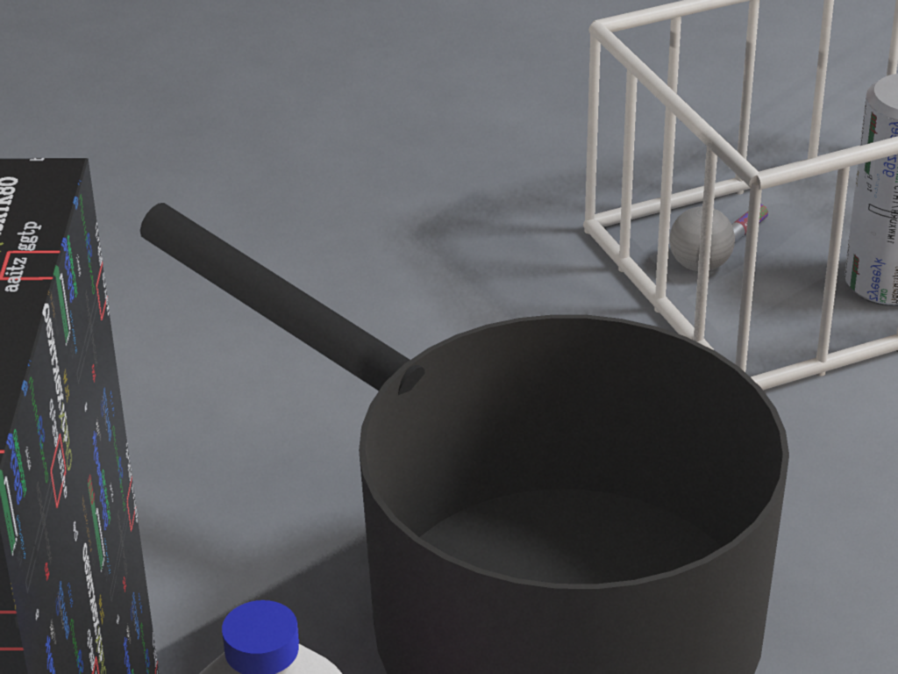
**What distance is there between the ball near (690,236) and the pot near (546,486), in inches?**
8.7 in

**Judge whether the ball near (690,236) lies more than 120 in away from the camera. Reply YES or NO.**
NO

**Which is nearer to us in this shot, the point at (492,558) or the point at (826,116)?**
the point at (492,558)

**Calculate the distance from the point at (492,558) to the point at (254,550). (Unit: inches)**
4.9 in

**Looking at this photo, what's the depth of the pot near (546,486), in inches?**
44.0 in

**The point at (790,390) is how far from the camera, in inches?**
46.8 in

